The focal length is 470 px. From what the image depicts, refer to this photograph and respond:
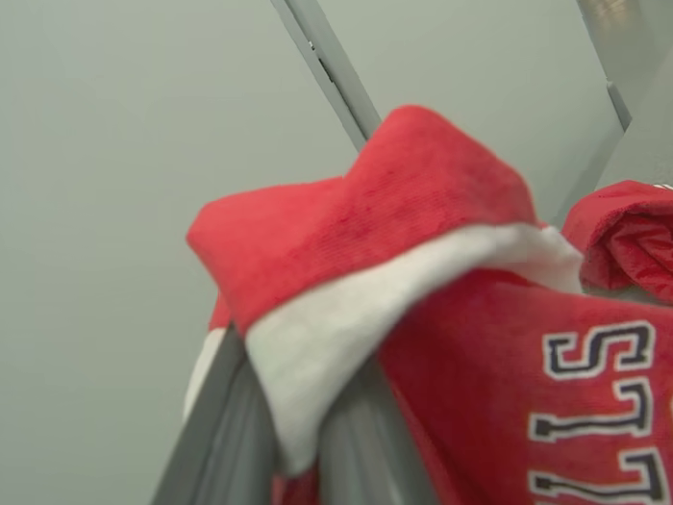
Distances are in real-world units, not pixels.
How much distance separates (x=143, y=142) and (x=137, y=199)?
0.233 feet

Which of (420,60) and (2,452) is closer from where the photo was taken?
(2,452)

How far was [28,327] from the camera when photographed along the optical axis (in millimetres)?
451

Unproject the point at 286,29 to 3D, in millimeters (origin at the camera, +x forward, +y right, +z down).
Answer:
(695, -74, -346)

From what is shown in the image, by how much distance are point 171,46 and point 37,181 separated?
244 millimetres

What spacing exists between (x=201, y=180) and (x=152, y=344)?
215mm

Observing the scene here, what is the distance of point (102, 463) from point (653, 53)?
2.743m

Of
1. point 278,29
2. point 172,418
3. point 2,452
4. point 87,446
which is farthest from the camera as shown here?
point 278,29

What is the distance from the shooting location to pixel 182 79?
1.882ft

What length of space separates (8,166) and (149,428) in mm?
332

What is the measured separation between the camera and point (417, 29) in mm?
889

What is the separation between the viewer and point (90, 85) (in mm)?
494

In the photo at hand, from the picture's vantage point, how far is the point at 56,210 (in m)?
0.470

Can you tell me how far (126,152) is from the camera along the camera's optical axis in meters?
0.523

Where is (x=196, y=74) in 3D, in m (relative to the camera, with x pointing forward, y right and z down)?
(0.587, -0.183, -0.237)

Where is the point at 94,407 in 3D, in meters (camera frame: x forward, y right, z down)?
(0.494, -0.265, 0.171)

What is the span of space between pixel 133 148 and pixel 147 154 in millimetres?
19

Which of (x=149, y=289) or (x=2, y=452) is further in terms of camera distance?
(x=149, y=289)

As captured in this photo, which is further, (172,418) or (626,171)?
(626,171)

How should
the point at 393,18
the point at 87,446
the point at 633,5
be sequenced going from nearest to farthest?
1. the point at 87,446
2. the point at 393,18
3. the point at 633,5

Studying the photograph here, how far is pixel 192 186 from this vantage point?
58.1 centimetres

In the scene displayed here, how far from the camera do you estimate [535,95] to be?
114.8cm

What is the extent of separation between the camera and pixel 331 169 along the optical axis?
0.738 meters
